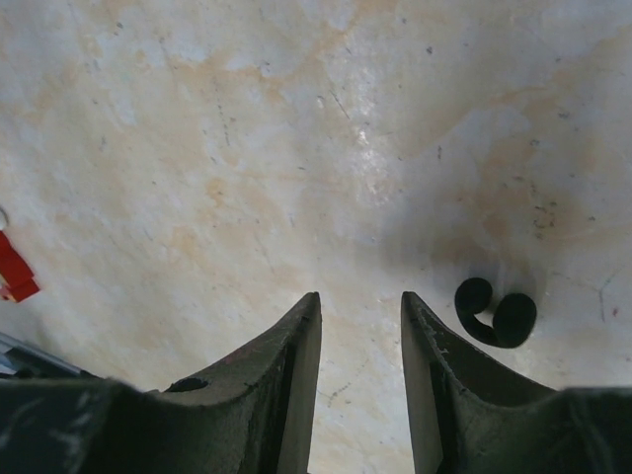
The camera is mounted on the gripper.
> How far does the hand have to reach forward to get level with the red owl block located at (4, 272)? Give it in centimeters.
11.5 centimetres
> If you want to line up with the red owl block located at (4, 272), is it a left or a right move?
left
